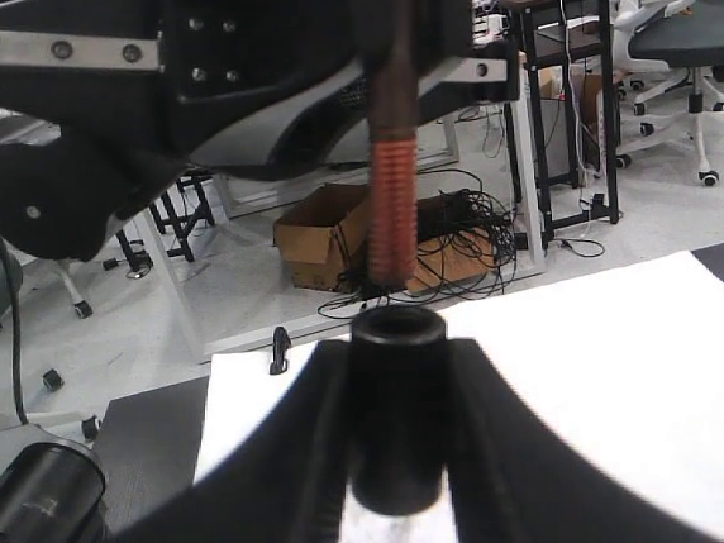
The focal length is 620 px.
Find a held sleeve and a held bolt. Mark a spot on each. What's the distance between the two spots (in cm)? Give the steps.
Held sleeve: pixel (399, 441), depth ≈ 10.6 cm
Held bolt: pixel (395, 187), depth ≈ 10.8 cm
Gap across the image ≈ 4.3 cm
Depth gap = 10.8 - 10.6 = 0.2 cm
Straight-line distance = sqrt(gap across the image^2 + depth gap^2) = sqrt(4.3^2 + 0.2^2) = 4.3 cm
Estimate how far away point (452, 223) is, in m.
2.119
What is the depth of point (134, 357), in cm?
214.7
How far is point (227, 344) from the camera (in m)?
2.084
